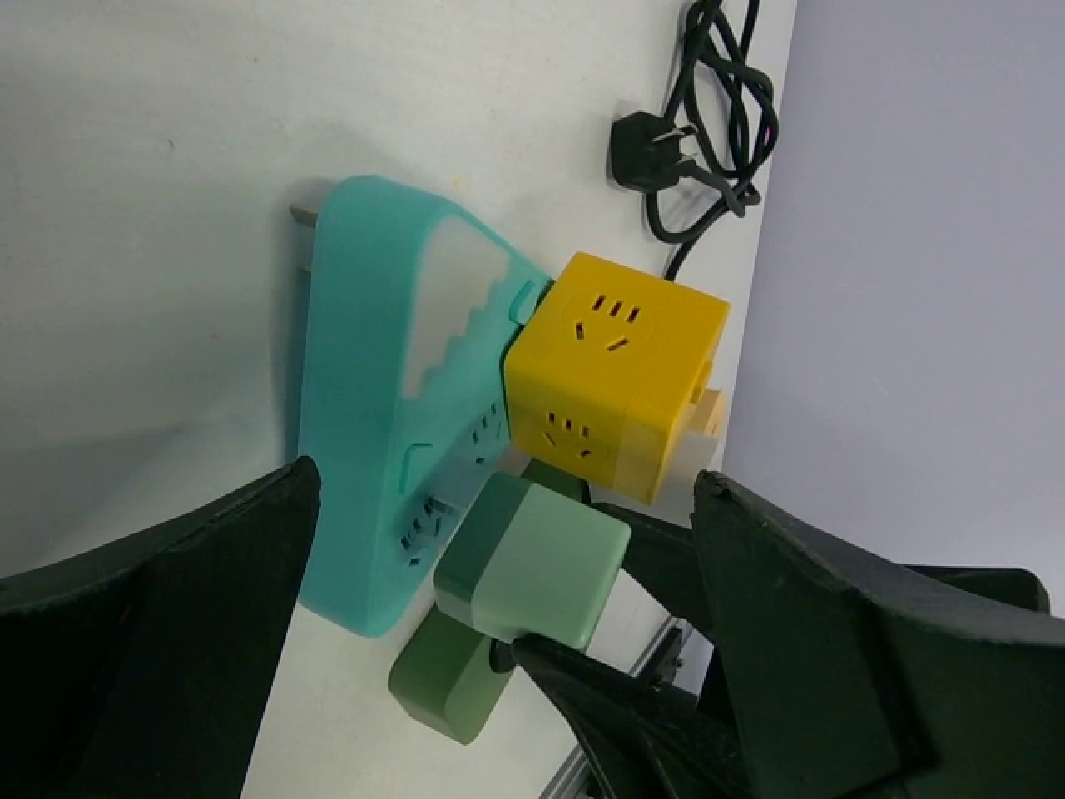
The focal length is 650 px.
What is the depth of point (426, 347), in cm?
16.7
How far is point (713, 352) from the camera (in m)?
0.221
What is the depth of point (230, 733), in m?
0.108
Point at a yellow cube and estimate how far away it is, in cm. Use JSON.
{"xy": [608, 365], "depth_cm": 21.0}
